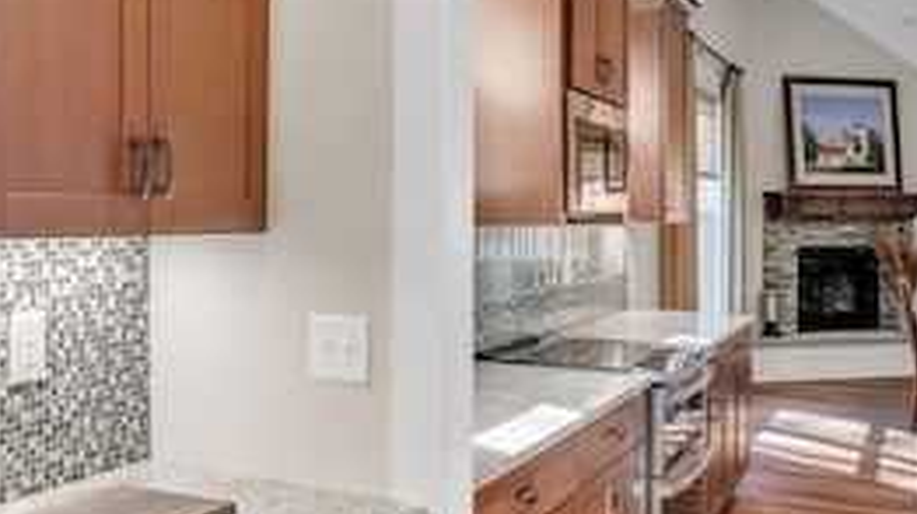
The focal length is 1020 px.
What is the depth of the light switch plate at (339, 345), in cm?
186.1
